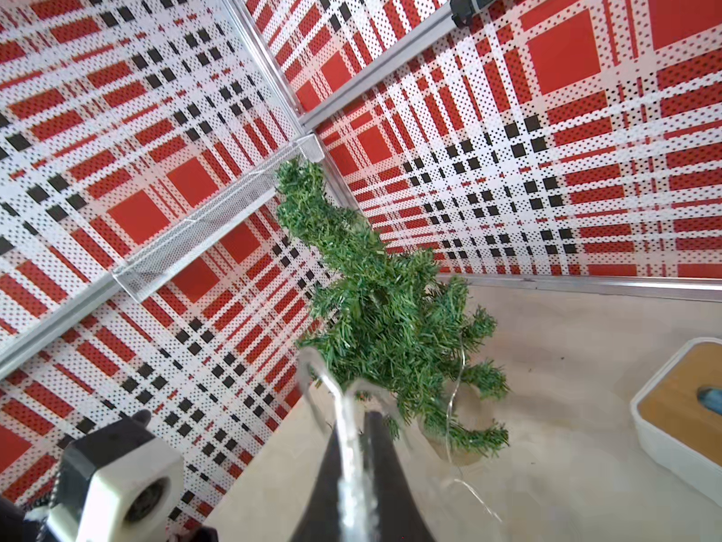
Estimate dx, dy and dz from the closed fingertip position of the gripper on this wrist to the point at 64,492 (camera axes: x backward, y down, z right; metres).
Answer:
(-0.050, 0.050, -0.143)

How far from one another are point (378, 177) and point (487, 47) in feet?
1.111

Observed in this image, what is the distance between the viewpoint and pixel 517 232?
1.993 feet

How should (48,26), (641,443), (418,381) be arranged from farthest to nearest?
(48,26) > (641,443) > (418,381)

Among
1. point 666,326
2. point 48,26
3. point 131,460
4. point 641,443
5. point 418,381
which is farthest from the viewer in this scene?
point 48,26

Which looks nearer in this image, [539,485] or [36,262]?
[539,485]

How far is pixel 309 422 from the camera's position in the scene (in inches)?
24.80

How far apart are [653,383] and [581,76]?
353 mm

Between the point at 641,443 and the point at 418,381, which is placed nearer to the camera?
the point at 418,381

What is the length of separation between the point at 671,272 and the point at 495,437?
43.6 cm

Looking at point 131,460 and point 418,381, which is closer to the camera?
point 131,460

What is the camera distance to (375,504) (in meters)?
0.063

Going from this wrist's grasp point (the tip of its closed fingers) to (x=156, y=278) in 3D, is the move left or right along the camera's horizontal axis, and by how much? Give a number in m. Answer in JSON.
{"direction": "left", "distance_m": 0.341}

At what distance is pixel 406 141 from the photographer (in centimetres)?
61.5

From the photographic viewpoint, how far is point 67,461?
0.451 ft

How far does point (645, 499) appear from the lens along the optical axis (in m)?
0.310

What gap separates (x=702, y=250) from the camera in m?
0.445

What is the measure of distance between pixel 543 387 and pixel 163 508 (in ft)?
1.520

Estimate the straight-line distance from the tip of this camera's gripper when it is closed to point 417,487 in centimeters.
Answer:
41.3

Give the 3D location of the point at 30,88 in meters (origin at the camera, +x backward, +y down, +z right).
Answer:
(-0.461, -0.266, -0.518)

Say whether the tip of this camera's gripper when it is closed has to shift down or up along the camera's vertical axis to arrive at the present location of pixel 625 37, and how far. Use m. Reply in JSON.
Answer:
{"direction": "up", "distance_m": 0.298}

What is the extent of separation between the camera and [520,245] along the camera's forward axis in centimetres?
62.7

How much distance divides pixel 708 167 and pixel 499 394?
38.6cm

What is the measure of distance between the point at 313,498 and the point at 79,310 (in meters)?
0.614

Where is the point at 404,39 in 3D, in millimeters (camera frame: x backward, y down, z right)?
(-451, -323, 66)

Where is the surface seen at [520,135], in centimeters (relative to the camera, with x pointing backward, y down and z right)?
(-48.4, -20.1, 25.4)

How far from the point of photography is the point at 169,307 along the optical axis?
58.8cm
